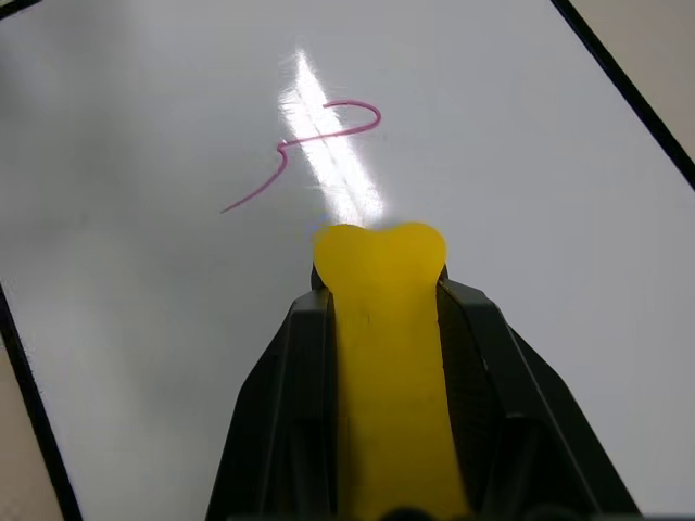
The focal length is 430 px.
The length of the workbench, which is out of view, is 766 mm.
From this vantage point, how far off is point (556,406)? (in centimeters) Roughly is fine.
6 centimeters
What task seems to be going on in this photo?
The gripper seems to be working on a marked whiteboard, possibly to wipe off the mark.
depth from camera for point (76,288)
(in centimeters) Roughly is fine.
12 centimeters
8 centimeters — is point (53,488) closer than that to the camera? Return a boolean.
false
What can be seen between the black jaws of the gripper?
A long yellow piece with a rounded, two-lobed end is between the jaws.
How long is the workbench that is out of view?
766 mm
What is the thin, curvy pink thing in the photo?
A squiggly drawn line
